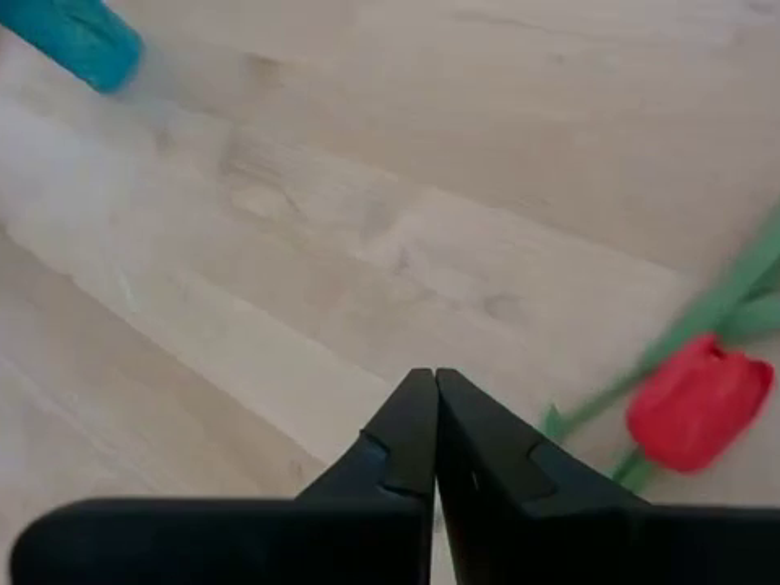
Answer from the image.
### wondering how long the red tulip seen at (697, 403) is
4.5 cm

### Please report the distance between the lens and the red tulip seen at (697, 403).
16.6 cm

